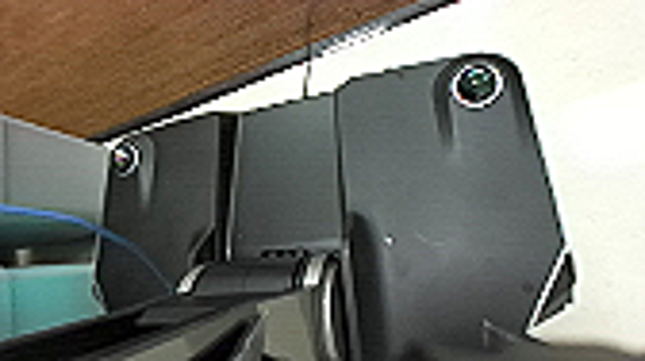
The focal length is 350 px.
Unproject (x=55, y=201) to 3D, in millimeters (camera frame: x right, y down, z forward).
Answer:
(-509, 41, 664)

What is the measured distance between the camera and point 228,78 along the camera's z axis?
0.84 metres

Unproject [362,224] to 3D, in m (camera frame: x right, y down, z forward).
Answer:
(0.048, 0.052, 0.408)

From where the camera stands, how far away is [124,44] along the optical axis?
963 millimetres

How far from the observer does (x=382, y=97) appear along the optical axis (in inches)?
17.60

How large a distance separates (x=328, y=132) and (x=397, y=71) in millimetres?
125

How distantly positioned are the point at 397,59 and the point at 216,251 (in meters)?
0.51

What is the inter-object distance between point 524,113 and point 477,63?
0.08 m

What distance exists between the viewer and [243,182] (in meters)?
0.53

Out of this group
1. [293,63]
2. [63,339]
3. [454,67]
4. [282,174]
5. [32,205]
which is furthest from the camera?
[293,63]

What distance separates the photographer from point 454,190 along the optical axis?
395 millimetres

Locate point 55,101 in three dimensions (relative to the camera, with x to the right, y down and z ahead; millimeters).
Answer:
(-778, -231, 1013)

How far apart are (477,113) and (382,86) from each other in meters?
0.12

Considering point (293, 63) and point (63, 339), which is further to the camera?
point (293, 63)

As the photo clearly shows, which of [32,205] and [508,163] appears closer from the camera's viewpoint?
[508,163]

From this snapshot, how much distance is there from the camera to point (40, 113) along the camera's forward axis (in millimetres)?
1025

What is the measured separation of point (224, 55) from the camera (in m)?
0.85

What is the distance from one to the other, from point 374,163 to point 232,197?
22.6cm

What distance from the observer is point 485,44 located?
26.16 inches

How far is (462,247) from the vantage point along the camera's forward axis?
1.236 feet

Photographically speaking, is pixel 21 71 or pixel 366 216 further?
pixel 21 71

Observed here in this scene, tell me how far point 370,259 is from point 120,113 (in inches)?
33.43

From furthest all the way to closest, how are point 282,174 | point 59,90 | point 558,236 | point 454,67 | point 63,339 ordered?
point 59,90 → point 282,174 → point 454,67 → point 558,236 → point 63,339
